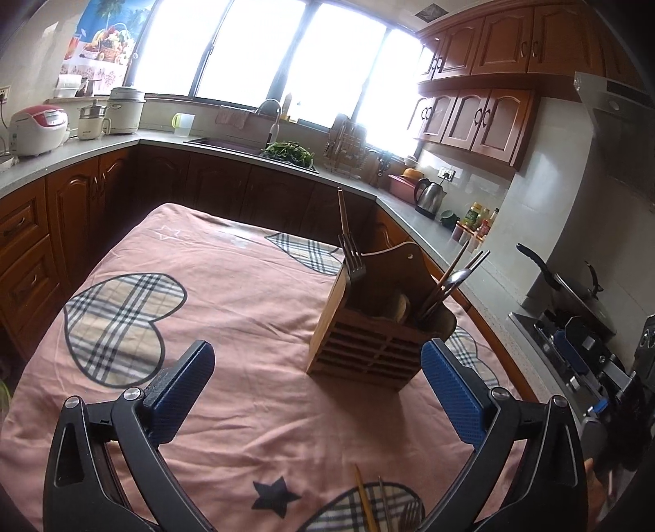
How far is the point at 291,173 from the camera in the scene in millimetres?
1267

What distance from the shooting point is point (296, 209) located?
1.382 meters

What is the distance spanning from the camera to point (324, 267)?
1.804 feet

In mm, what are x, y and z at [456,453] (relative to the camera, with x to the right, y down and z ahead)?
(190, 248, 230)

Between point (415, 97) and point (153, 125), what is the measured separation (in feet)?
6.825

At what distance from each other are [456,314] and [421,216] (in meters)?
0.970

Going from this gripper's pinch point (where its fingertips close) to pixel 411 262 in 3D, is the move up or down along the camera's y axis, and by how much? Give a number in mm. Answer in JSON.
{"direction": "up", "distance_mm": 42}

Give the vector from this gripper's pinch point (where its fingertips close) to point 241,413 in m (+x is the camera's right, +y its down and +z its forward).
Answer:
(-0.076, 0.115, 0.092)

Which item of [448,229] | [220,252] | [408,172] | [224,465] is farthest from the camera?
[408,172]

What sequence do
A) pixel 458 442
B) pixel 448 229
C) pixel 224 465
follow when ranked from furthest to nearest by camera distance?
pixel 448 229 > pixel 458 442 > pixel 224 465

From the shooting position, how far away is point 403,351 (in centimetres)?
27.8

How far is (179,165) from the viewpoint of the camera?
45.34 inches

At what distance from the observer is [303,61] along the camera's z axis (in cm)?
150.7

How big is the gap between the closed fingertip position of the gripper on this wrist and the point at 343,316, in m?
0.130

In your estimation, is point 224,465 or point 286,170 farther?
point 286,170

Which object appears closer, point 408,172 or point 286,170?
point 286,170

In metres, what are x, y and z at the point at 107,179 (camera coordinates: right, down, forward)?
(-1.020, -0.440, 0.869)

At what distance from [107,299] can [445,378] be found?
0.383m

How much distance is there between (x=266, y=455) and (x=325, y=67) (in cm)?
224.7

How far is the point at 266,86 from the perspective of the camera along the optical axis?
1.587 m

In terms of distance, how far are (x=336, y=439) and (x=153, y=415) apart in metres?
0.235

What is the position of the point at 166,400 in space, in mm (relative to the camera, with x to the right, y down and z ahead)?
(-49, 44, 65)

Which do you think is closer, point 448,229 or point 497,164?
point 497,164

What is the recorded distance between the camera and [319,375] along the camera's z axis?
30.4cm

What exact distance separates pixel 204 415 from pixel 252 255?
1.102 feet

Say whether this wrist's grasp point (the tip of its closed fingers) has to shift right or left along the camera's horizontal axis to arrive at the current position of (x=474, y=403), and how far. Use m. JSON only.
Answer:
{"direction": "right", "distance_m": 0.051}

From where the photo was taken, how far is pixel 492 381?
0.373 meters
